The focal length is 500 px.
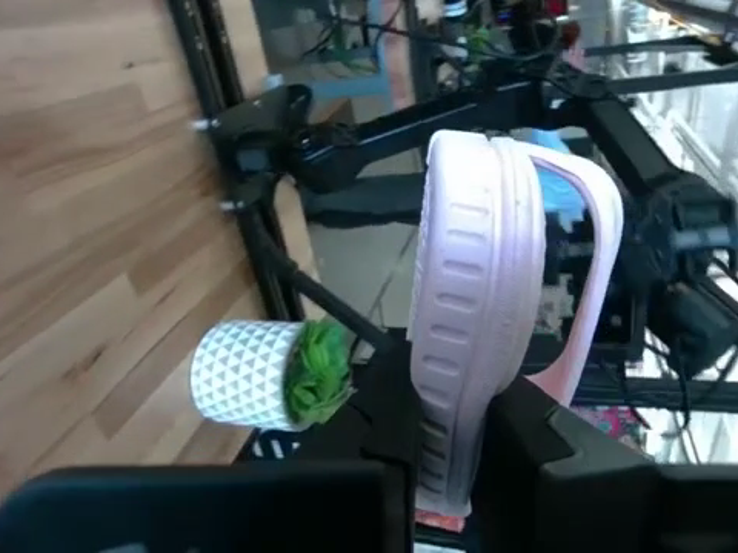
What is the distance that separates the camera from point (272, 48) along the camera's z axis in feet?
7.240

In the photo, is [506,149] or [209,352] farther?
[209,352]

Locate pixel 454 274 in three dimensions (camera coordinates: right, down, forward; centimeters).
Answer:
(1.2, 0.0, 7.2)

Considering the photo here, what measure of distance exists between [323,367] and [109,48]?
1.311 feet

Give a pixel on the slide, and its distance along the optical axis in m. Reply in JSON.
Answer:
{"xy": [477, 292], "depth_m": 0.072}

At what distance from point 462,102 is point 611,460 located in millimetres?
668

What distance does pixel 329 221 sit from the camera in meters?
0.673

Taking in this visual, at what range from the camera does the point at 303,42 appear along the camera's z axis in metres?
2.482

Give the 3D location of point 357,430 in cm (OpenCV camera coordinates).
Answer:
(-0.1, 2.0, 6.6)

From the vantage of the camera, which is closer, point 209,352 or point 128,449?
point 128,449

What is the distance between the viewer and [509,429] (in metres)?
0.066

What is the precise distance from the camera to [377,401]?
74 millimetres

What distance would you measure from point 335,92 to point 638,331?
4.828 feet

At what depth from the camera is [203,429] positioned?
24.86 inches

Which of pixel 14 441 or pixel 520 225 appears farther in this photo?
pixel 14 441

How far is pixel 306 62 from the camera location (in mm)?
2526

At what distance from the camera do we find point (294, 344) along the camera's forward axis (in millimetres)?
594

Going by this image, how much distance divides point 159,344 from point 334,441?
550 mm
